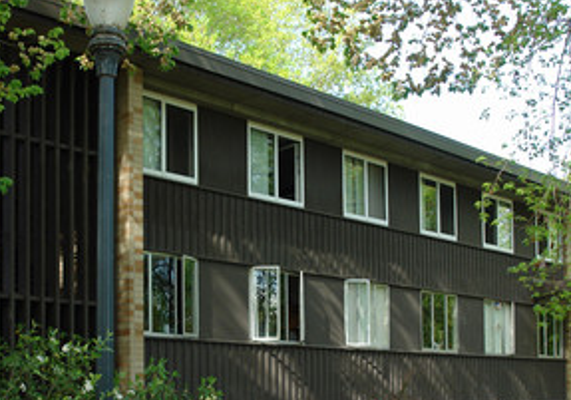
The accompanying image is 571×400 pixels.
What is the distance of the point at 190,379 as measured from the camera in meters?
14.7

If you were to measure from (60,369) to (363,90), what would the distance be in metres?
32.4

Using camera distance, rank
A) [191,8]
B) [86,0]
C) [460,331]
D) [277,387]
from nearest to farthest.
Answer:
[86,0] → [277,387] → [460,331] → [191,8]

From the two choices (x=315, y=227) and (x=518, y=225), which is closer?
(x=315, y=227)

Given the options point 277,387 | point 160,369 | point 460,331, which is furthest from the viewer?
point 460,331

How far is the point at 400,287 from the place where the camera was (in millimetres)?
20171

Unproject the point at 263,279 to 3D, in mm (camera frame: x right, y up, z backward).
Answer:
(-405, -1445, -16601)

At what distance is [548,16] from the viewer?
1163 centimetres

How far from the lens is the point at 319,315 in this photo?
58.1ft

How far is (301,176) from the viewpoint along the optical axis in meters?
17.8

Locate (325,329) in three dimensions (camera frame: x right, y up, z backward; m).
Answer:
(0.76, -2.51, -17.81)

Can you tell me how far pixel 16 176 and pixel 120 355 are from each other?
119 inches

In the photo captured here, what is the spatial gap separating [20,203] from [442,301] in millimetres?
11769

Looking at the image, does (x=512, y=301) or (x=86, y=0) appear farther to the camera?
(x=512, y=301)

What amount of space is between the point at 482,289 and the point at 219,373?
1004cm

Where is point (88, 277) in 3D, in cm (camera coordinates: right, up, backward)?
(-299, -118, -1380)

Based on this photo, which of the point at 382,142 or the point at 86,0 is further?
the point at 382,142

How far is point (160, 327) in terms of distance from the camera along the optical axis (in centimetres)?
1451

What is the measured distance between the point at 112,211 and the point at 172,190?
8390mm

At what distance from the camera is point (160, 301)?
14611mm

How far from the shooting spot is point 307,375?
17.1 metres

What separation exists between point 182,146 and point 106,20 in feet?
28.4

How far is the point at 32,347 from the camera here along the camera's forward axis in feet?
31.6
